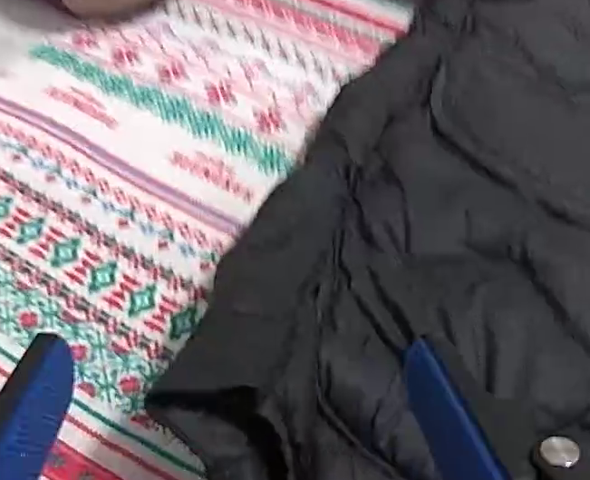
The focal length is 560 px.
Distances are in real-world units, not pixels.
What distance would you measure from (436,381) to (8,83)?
248mm

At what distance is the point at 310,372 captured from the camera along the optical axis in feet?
0.573

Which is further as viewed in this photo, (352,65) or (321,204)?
(352,65)

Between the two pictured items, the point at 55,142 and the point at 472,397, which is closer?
the point at 472,397

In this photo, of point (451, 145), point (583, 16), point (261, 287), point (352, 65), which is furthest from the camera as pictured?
point (583, 16)

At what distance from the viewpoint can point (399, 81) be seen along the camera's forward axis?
0.282 m

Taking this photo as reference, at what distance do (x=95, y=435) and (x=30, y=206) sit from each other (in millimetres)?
101

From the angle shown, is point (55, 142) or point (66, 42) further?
point (66, 42)

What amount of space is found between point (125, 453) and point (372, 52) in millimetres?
262

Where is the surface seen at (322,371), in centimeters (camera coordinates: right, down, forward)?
(0.9, 4.2, 17.6)

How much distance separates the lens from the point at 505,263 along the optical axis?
21.5 cm

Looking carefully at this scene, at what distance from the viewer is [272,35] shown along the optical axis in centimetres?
31.3

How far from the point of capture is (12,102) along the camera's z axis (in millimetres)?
238

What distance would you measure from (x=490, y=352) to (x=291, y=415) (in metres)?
0.077

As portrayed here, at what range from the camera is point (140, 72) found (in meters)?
0.271

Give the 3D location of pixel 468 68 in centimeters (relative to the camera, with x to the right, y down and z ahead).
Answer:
(10.0, -9.5, 29.4)

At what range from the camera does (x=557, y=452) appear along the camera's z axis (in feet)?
0.246

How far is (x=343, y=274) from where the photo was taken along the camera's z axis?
202mm

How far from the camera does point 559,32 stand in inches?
13.76

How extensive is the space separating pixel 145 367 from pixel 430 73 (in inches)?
8.44

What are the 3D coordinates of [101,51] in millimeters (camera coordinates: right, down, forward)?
(-103, -102, 276)

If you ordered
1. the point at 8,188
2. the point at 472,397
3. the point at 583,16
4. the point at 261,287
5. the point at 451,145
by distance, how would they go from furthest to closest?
1. the point at 583,16
2. the point at 451,145
3. the point at 8,188
4. the point at 261,287
5. the point at 472,397

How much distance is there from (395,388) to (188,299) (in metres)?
0.084
